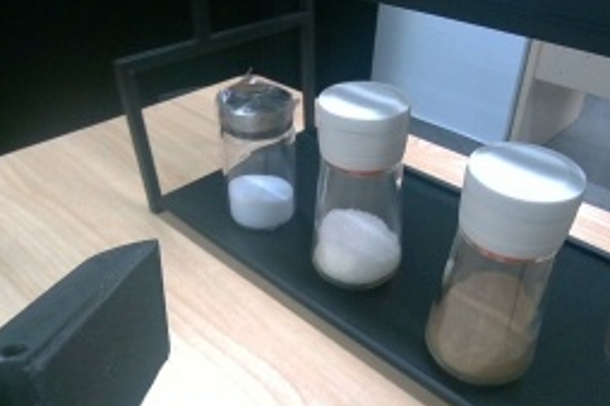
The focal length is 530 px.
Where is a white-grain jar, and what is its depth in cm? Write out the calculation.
Position in the image: (359, 186)
Endpoints: (319, 184), (403, 185)
Size in the image = √((403 - 319)² + (185 - 184)²) = 84 px
Real size ≈ 5.7 cm
Depth = focal length · real size / size in the image = 530 · 5.7 / 84 = 36.0 cm
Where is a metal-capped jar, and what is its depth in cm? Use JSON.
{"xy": [258, 157], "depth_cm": 41.3}
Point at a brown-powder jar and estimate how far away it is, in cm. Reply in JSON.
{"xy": [500, 265], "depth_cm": 27.3}
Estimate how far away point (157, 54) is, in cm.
41.2
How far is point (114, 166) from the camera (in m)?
0.56
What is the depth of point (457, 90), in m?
1.86
